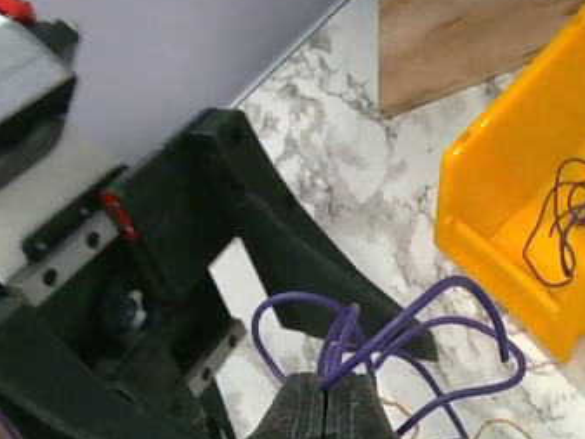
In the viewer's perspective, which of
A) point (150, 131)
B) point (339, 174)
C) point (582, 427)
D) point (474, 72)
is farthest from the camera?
point (150, 131)

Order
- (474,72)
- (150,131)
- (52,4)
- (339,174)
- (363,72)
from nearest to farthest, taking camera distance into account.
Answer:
(474,72) → (339,174) → (363,72) → (52,4) → (150,131)

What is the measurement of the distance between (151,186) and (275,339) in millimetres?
288

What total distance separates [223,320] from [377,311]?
0.075 meters

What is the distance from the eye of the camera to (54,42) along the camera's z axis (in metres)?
0.206

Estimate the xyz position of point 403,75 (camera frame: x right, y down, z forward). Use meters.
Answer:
(0.088, -0.112, 0.544)

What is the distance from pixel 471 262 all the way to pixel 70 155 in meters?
0.247

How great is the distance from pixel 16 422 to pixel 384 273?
0.316m

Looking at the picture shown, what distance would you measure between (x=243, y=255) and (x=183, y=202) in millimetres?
322

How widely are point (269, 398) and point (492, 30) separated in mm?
316

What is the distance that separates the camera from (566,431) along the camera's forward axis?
1.139 ft

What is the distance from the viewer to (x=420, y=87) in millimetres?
528

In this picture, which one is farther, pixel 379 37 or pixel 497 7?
pixel 379 37

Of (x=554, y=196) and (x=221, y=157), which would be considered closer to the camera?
(x=221, y=157)

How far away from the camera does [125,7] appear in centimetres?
66.5

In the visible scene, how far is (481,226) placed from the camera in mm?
422

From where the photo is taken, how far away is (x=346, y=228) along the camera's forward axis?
521 millimetres

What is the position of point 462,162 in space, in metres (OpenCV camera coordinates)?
(0.097, -0.033, 0.388)

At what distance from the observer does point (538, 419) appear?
0.360m

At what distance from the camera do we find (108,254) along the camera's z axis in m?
0.246

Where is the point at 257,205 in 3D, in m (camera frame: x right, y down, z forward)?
(-0.013, -0.005, 0.261)

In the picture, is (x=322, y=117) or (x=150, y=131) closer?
(x=322, y=117)

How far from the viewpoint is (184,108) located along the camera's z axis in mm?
745
